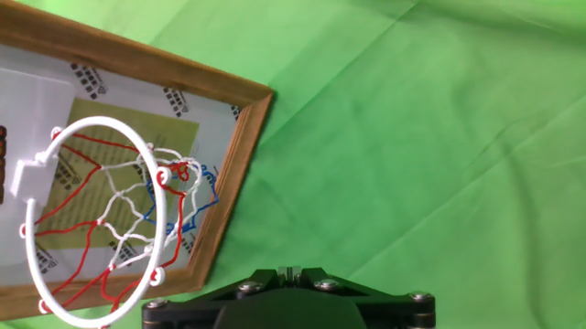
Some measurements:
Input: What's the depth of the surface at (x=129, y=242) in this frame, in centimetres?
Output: Approx. 41.1 centimetres
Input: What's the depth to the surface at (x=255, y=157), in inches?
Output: Approx. 19.0 inches
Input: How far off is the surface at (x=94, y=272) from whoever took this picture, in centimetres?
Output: Approx. 39.4 centimetres
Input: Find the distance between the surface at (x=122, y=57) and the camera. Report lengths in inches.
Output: Approx. 13.4 inches
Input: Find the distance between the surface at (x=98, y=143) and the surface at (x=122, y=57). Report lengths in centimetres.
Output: Approx. 7.6 centimetres
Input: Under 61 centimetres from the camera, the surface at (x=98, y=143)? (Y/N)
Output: Y
